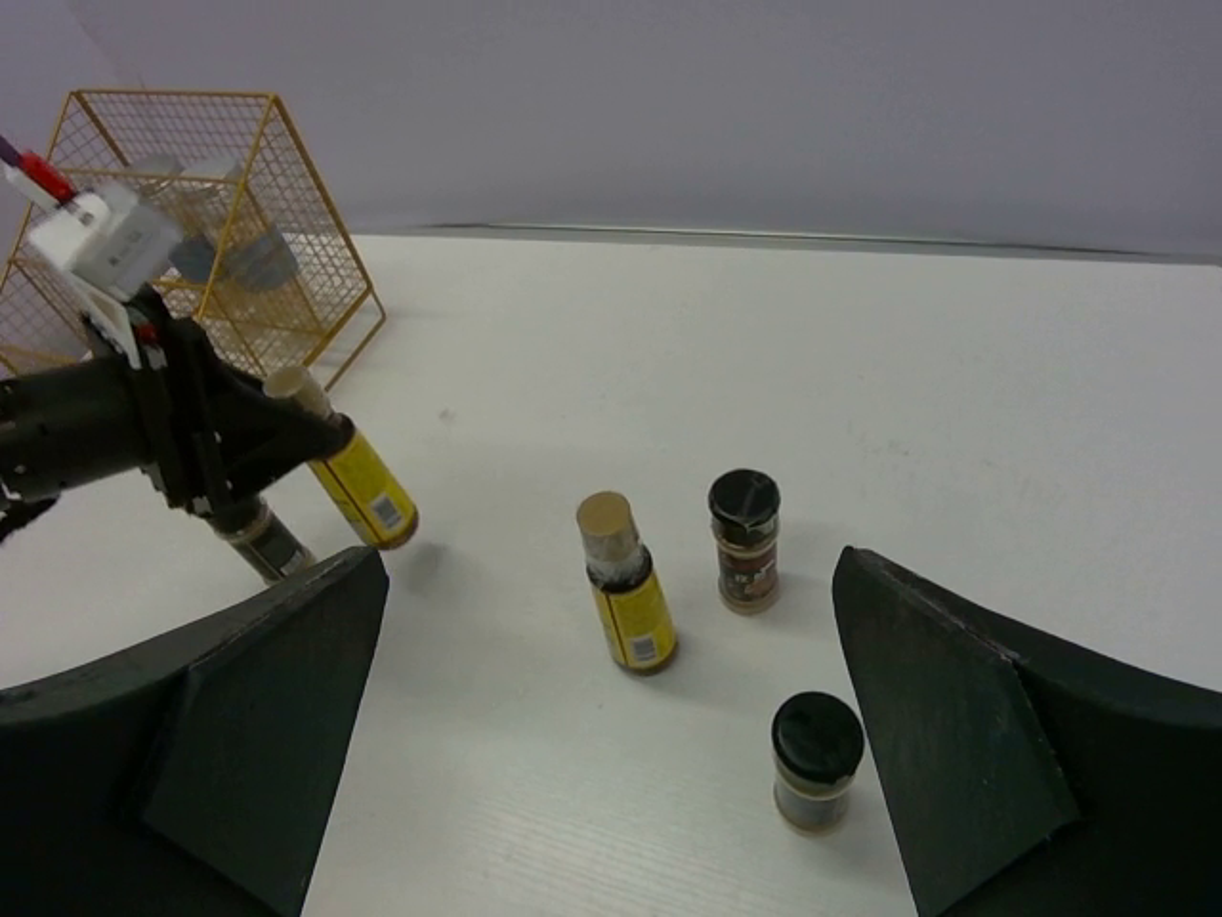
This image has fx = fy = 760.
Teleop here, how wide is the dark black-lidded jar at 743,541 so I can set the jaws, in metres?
0.035 m

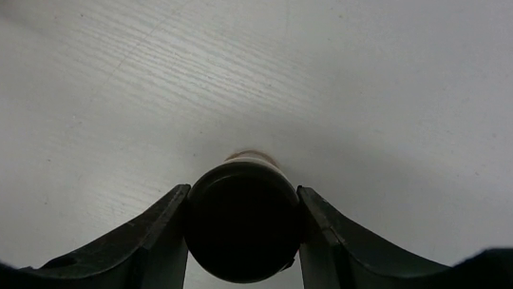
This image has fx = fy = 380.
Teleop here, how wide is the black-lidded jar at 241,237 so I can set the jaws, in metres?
0.038 m

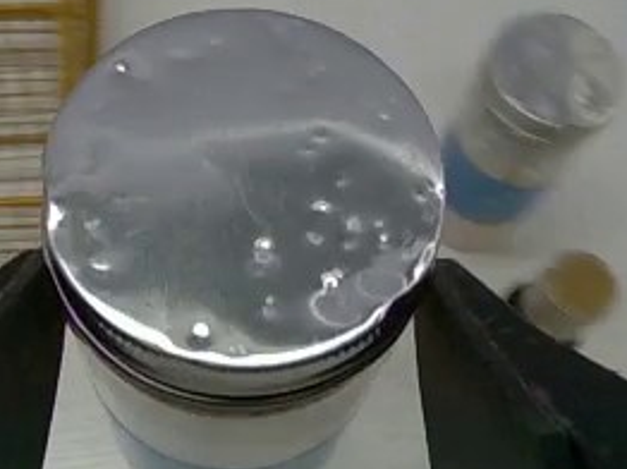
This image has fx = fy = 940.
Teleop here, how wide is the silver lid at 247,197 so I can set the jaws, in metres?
0.054 m

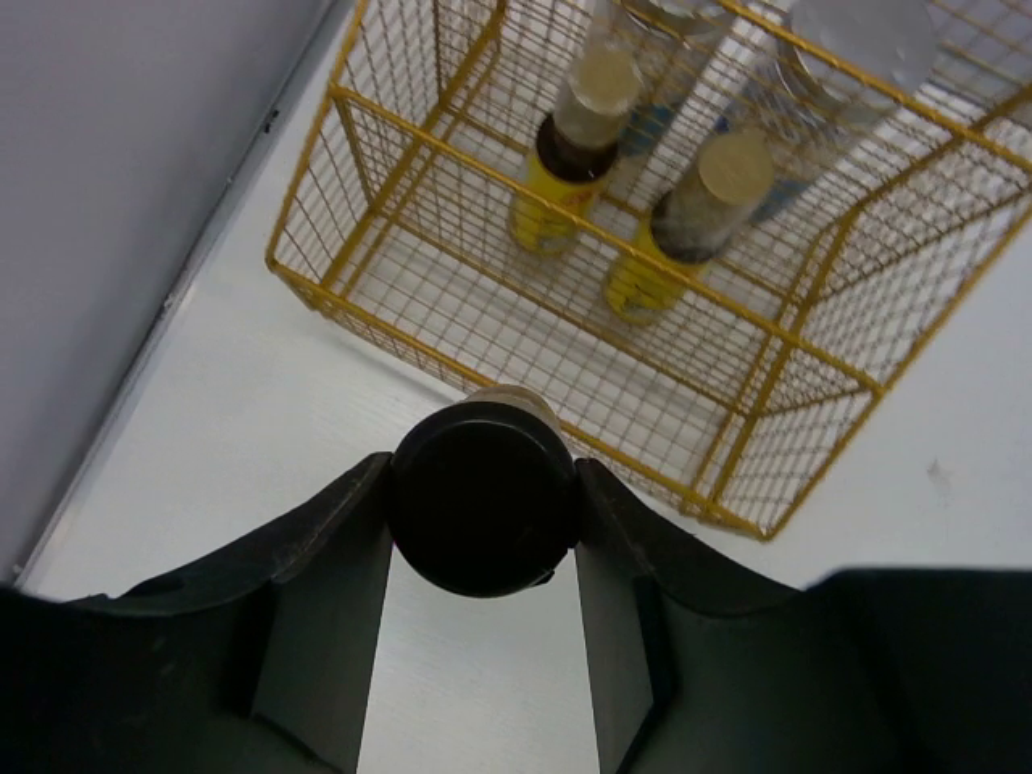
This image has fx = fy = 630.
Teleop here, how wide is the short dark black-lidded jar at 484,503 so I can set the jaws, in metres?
0.041 m

